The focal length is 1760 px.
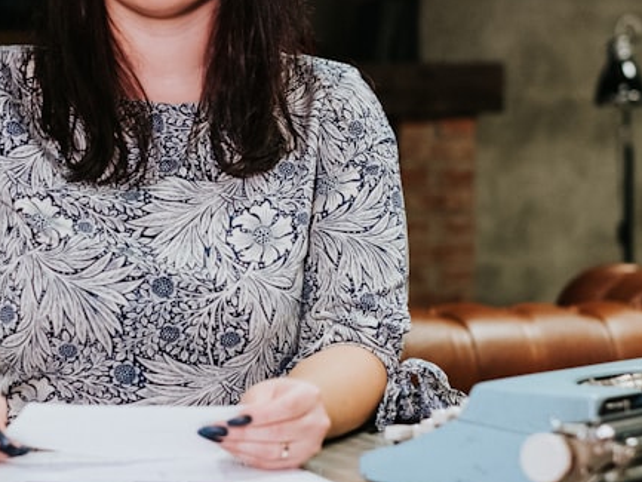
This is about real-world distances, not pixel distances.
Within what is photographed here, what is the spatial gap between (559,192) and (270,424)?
5.67 metres

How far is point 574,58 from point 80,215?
5.40m

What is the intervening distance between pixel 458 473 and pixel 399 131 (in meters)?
5.22

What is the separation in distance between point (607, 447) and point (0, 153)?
0.87m

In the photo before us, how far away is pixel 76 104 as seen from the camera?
1.88 meters

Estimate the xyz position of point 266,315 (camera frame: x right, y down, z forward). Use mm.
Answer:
(-57, 77, 1834)

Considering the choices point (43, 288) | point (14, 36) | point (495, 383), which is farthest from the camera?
point (14, 36)

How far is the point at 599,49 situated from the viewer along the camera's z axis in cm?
707

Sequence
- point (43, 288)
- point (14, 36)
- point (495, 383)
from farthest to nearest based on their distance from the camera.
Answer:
point (14, 36)
point (43, 288)
point (495, 383)

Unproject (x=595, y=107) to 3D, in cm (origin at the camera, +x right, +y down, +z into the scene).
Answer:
(110, -54, 710)

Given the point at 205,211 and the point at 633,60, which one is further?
the point at 633,60

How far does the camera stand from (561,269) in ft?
23.2

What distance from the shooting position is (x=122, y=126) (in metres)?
1.87

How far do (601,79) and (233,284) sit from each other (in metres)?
4.85

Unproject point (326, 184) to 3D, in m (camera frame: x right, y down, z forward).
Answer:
(0.01, -0.06, 1.91)

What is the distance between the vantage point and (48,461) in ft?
4.90

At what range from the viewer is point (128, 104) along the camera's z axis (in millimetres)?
1897

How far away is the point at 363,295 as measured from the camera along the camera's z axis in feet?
6.07

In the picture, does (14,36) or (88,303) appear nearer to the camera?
(88,303)

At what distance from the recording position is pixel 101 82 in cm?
190

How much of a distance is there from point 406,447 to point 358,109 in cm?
65

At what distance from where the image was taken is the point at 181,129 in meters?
1.90

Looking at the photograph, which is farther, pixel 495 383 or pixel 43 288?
pixel 43 288
